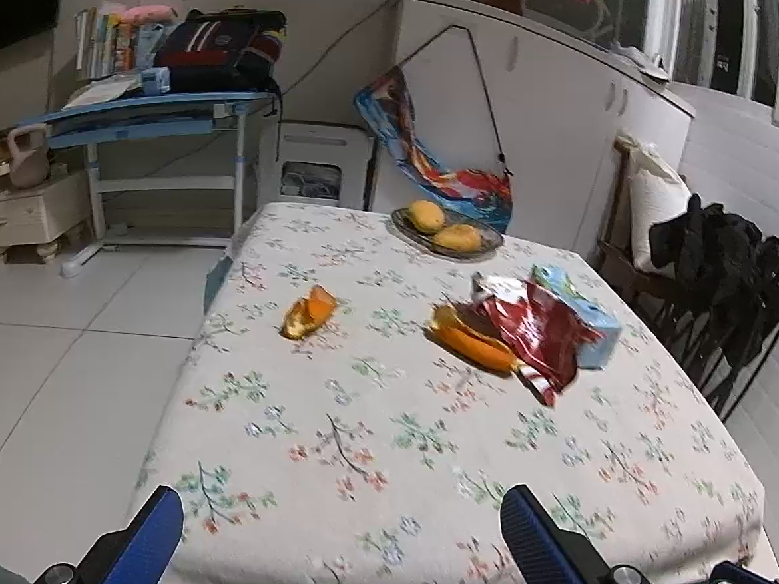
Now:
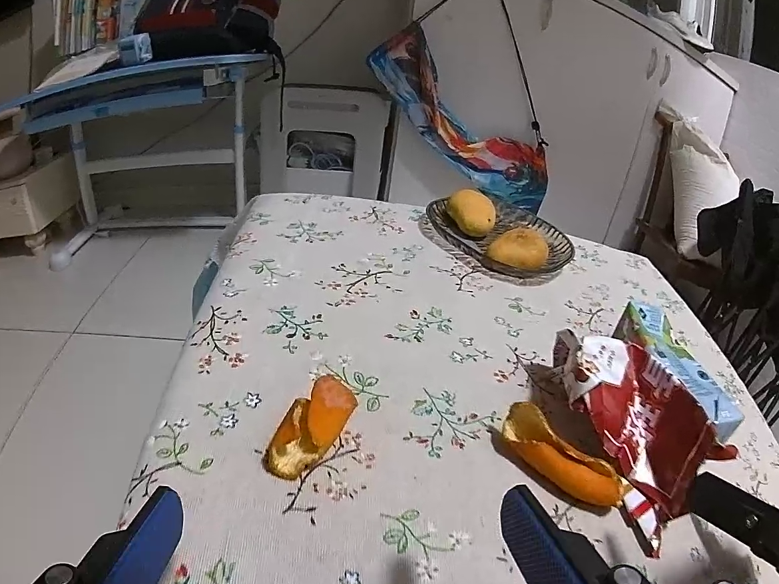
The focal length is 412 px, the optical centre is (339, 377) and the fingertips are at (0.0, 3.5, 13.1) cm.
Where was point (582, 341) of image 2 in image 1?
[485, 277]
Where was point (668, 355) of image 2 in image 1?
[562, 295]
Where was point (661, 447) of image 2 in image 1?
[549, 342]
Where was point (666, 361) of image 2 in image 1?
[557, 295]
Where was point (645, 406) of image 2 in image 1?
[536, 318]
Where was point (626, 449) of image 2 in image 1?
[521, 340]
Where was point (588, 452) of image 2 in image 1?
[485, 334]
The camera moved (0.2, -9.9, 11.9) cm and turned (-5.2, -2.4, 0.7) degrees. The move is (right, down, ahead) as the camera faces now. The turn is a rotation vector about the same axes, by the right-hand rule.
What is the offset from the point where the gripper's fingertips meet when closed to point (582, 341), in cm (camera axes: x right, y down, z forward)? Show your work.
Same point in image 1: (485, 277)
Lens distortion: large, but it mostly cancels out here
Without the rotation = (485, 277) rotated by (5.2, 2.4, -0.7) degrees = (508, 232)
Shift in y = 232 - 341 = -109 px
Pixels from centre = 232 - 377 = -145 px
Depth = (focal length × move down - pixels from centre × move ahead) / shift = (412 × (-9.9) - (-145) × 11.9) / (-109) = (-4078.8 - (-1725.5)) / (-109) = -2353.3 / (-109) = 21.6 cm
Right of the camera ≈ 14.6 cm
Down from the camera ≈ -2.1 cm
From the fingertips = (right, down, depth) - fingertips = (14.6, -2.1, 21.6) - (0.0, 3.5, 13.1) = (14.6, -5.6, 8.5) cm
Would closing now pinch that exact spot? no
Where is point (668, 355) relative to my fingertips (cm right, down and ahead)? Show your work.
Same point in image 1: (562, 295)
Lens distortion: too large to triangulate
Estimated depth ≈ 22.0 cm
Right of the camera ≈ 23.0 cm
Down from the camera ≈ -1.5 cm
From the fingertips = (right, down, depth) - fingertips = (23.0, -1.5, 22.0) - (0.0, 3.5, 13.1) = (23.0, -5.0, 8.9) cm
Would closing now pinch that exact spot? no
